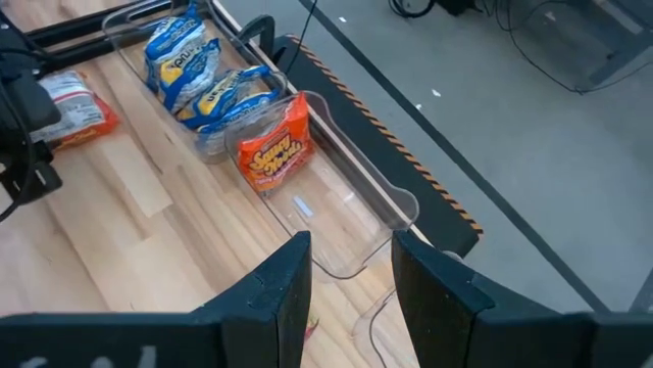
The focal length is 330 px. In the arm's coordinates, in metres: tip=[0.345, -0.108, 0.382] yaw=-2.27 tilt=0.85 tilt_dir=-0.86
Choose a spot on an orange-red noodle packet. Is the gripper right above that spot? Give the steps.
Orange-red noodle packet: at (272, 153)
Going straight down, the gripper lands at: (280, 330)
Offset right in the image: about -0.031 m
Offset up in the image: about 0.219 m
Image right, in the arm's axes = (cos(yaw), sin(yaw)) = (cos(-2.27), sin(-2.27)) = (-0.644, -0.765)
Image up, in the arm's axes = (-sin(yaw), cos(yaw)) = (0.765, -0.644)
Move = offset right * image right + offset up * image up = -0.031 * (-0.644, -0.765) + 0.219 * (0.765, -0.644) = (0.187, -0.117) m
Target = tip + move = (0.345, -0.108) + (0.187, -0.117) = (0.532, -0.225) m
Distance to move = sqrt(0.187^2 + (-0.117)^2) = 0.221 m
Lined up (within 0.02 m)? 0.221 >= 0.02, so no
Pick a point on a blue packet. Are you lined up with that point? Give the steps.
Blue packet: at (211, 103)
Going straight down, the gripper lands at: (280, 330)
Offset right in the image: about -0.124 m
Offset up in the image: about 0.285 m
Image right, in the arm's axes = (cos(yaw), sin(yaw)) = (cos(-2.27), sin(-2.27)) = (-0.644, -0.765)
Image up, in the arm's axes = (-sin(yaw), cos(yaw)) = (0.765, -0.644)
Move = offset right * image right + offset up * image up = -0.124 * (-0.644, -0.765) + 0.285 * (0.765, -0.644) = (0.298, -0.089) m
Target = tip + move = (0.345, -0.108) + (0.298, -0.089) = (0.643, -0.197) m
Distance to move = sqrt(0.298^2 + (-0.089)^2) = 0.311 m
Lined up (within 0.02 m)? 0.311 >= 0.02, so no
